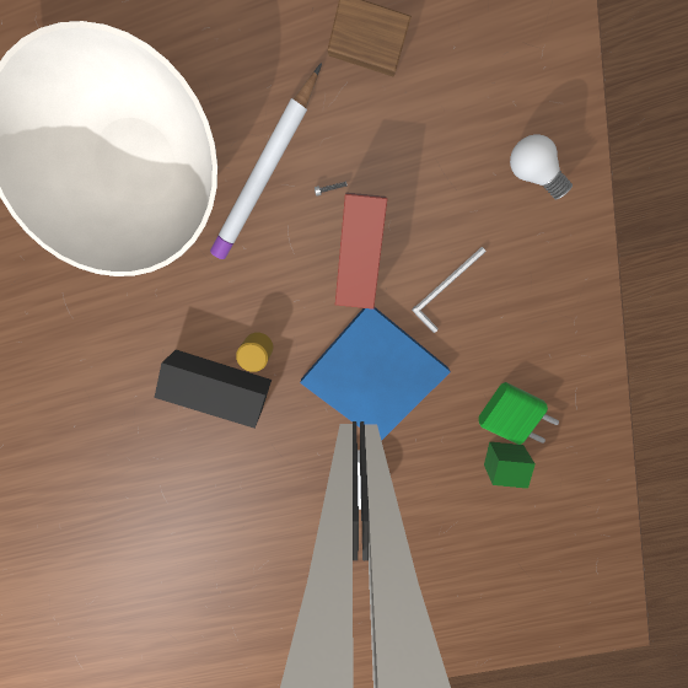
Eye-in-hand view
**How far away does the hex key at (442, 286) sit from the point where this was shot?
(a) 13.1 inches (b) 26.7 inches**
a

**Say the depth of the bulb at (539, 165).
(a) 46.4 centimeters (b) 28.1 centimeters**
b

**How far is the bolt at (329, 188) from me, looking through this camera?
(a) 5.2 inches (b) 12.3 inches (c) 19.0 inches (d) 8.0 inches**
b

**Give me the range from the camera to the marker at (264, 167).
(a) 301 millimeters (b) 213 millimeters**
a

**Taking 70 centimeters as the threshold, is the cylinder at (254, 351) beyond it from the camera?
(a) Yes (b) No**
b

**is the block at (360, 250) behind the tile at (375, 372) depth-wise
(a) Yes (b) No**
b

